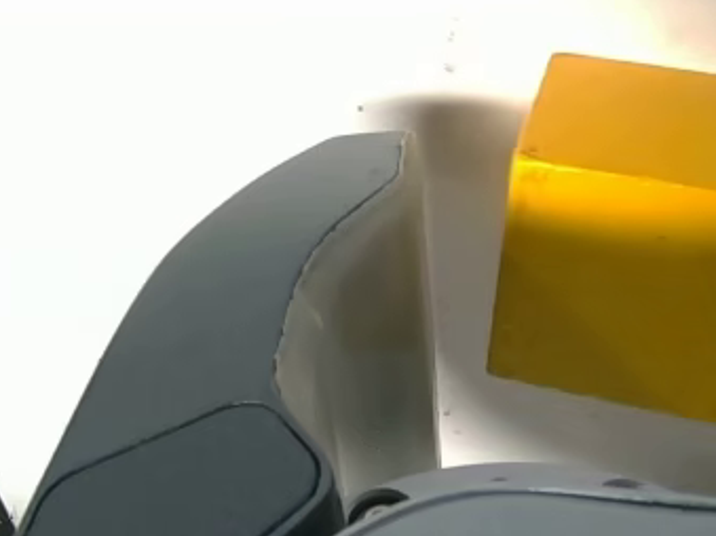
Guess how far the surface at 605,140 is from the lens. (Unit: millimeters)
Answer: 114 mm from the camera.
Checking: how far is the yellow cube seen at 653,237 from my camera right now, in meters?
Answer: I'd say 0.110 m.
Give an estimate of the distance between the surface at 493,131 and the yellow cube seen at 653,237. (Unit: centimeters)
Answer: Around 4.9 cm, point to point.
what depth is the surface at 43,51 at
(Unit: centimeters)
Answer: Roughly 17.4 cm from the viewpoint.
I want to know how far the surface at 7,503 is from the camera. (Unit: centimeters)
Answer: Maybe 28.6 cm.
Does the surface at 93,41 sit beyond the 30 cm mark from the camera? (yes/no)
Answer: No.
